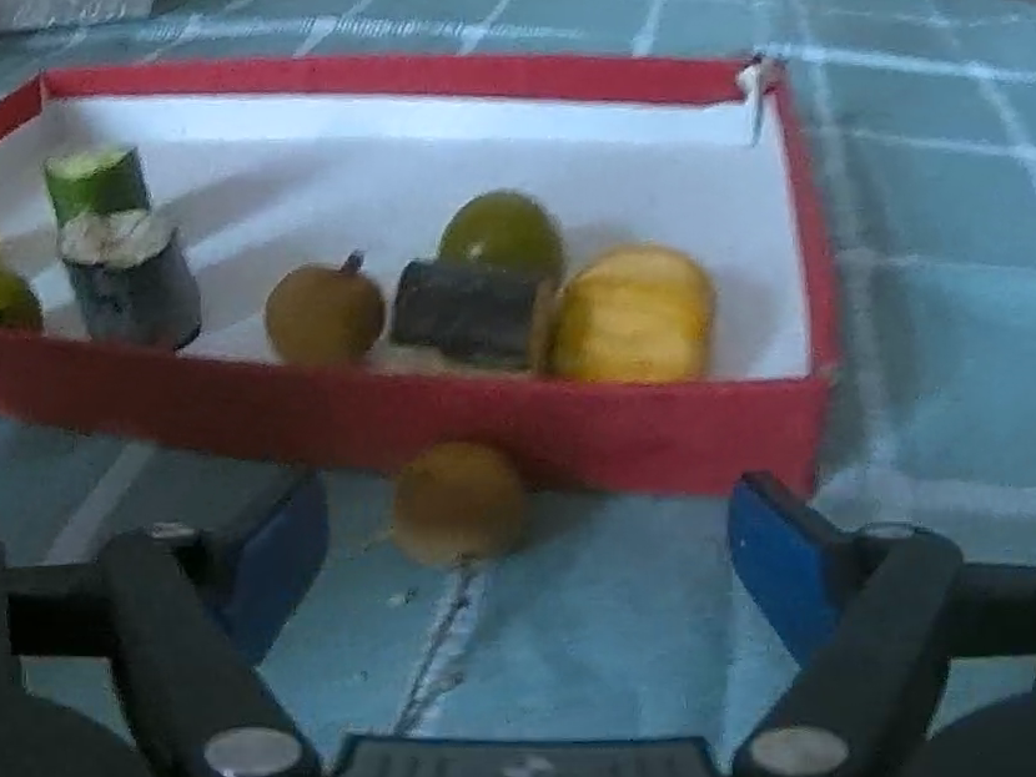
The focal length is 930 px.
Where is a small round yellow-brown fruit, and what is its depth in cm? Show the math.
Location: (457, 501)
Edge pixels: (392, 503), (529, 503)
Apparent span = 529 - 392 = 137 px
Physical span ≈ 2.7 cm
Depth = focal length · physical span / apparent span = 930 · 2.7 / 137 = 18.3 cm
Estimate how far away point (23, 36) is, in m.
0.56
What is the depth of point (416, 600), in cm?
17.8
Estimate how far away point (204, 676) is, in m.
0.07
